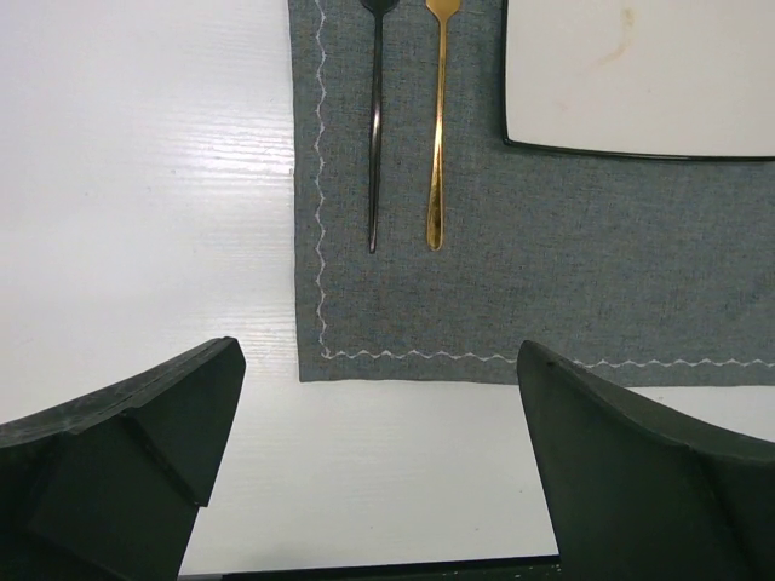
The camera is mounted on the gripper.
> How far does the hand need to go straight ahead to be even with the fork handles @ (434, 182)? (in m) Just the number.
0.191
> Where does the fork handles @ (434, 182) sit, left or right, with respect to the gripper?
right
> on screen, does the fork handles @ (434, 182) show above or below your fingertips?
above
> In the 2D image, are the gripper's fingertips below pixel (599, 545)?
no
